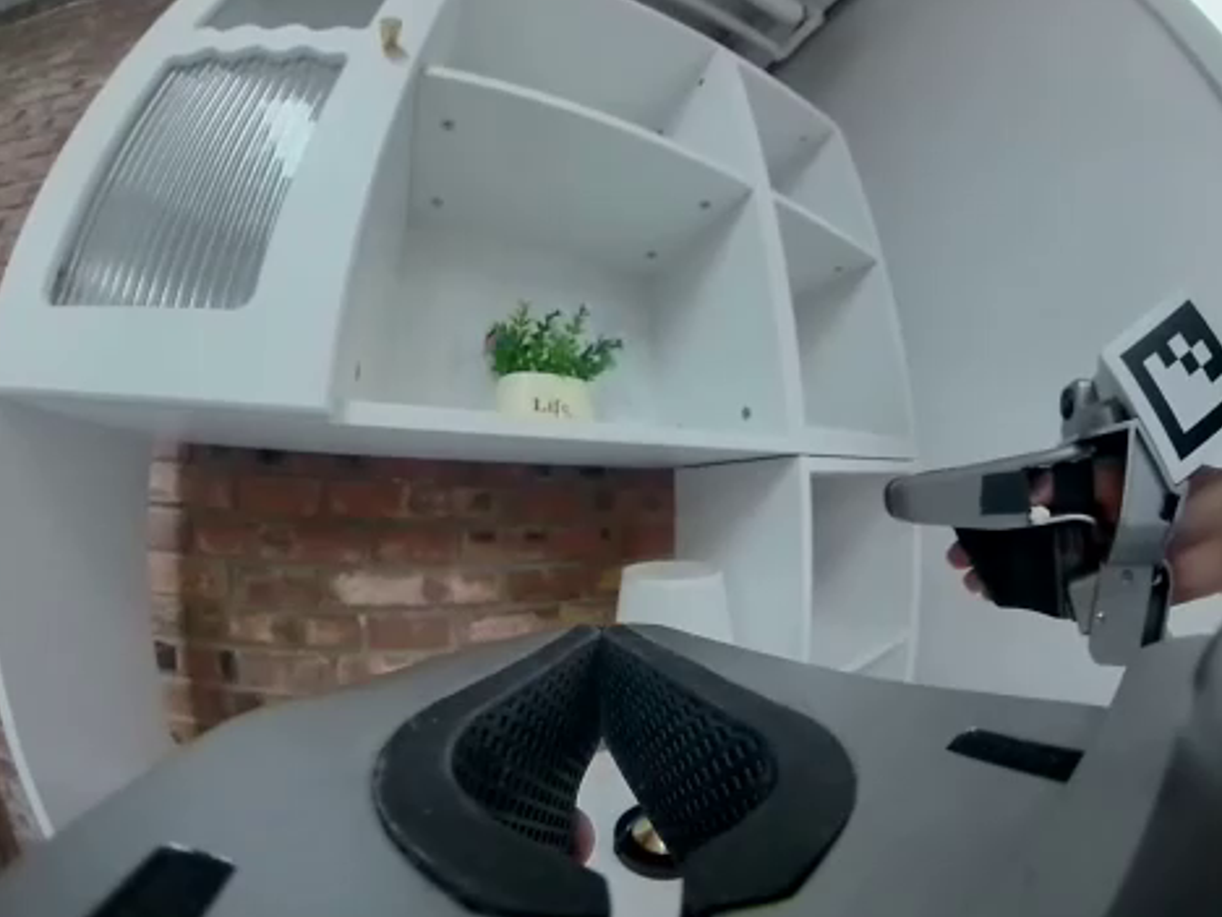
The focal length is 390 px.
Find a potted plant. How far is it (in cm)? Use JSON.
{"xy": [547, 367], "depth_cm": 43.6}
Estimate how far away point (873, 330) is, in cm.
54.0
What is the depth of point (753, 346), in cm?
42.0
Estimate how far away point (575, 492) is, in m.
0.591
